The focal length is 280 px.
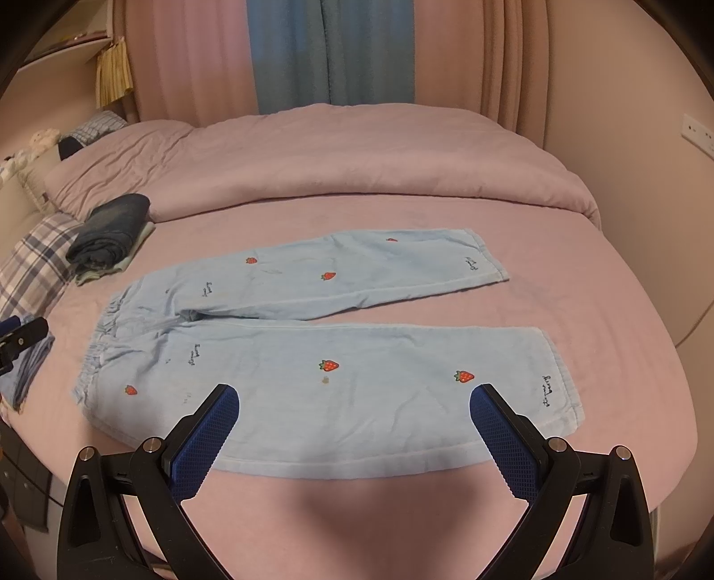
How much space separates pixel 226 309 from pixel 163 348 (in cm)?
10.8

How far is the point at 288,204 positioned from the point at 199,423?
1.779 ft

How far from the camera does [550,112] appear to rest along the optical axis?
0.877 m

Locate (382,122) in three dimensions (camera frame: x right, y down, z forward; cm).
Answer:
(8.3, -56.2, 80.4)

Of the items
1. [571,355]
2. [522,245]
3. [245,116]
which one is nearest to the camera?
[571,355]

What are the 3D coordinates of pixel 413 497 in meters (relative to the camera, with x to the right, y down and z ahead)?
(0.048, 0.173, 0.182)

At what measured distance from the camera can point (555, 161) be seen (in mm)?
568

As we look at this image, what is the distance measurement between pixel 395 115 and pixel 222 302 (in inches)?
35.01

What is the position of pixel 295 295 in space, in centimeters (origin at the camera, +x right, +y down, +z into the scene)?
(-7.7, 0.6, 34.5)

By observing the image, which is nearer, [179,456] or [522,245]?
[179,456]

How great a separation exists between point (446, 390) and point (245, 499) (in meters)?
0.220

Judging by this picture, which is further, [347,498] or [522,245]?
[522,245]

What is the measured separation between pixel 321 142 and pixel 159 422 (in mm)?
708

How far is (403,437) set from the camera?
220 mm

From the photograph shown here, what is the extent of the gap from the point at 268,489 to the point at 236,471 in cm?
3.6

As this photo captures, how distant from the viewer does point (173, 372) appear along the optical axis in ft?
0.903

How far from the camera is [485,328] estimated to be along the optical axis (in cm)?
30.2

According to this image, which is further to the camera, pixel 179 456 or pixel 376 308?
pixel 376 308

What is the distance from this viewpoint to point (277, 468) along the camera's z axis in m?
0.205

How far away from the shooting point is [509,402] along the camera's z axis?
22.9 centimetres

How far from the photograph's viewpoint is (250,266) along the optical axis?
39.4 centimetres

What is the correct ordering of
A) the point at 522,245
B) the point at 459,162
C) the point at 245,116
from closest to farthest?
the point at 522,245 < the point at 459,162 < the point at 245,116

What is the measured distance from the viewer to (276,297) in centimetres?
34.3
